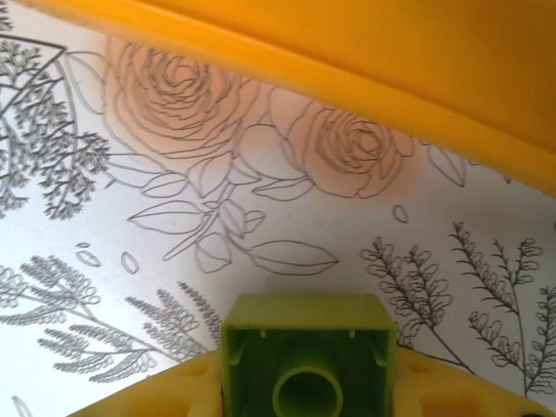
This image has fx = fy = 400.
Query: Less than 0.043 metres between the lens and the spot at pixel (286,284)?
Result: no
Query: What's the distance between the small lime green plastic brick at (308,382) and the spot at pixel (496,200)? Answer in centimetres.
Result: 6.0 centimetres or so.
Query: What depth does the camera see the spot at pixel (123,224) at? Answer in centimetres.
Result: Somewhere near 9.8 centimetres.
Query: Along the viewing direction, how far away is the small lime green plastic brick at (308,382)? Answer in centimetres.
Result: Somewhere near 8.7 centimetres.
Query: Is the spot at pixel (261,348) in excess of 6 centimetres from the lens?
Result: yes
